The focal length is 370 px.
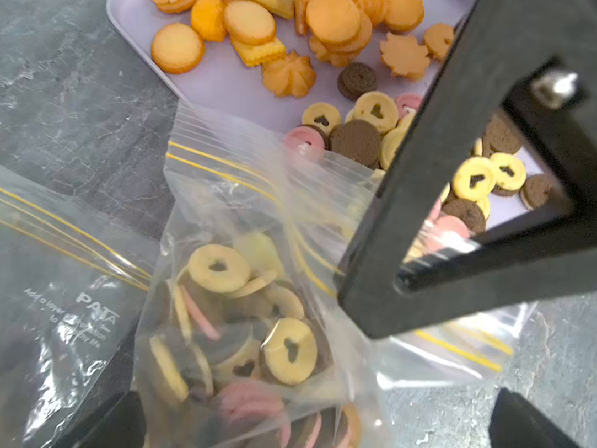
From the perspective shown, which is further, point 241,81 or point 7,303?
point 241,81

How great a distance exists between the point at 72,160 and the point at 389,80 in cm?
21.8

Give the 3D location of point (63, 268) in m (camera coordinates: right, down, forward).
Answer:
(-0.128, 0.022, 0.210)

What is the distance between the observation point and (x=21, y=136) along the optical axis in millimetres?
229

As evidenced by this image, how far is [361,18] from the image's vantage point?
257mm

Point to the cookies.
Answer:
[289,351]

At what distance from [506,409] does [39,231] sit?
0.769ft

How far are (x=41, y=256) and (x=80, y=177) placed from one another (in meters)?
0.047

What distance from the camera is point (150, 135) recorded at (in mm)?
239

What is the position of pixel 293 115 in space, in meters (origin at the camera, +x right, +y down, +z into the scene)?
(-0.003, -0.071, 0.253)

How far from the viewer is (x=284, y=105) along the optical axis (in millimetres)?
255

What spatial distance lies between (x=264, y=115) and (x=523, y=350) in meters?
0.217

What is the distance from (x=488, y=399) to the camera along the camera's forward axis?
0.704 feet

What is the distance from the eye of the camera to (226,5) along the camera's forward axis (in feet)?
0.855

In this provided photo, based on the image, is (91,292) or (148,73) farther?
(148,73)

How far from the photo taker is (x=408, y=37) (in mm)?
271

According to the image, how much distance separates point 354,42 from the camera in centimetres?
25.6
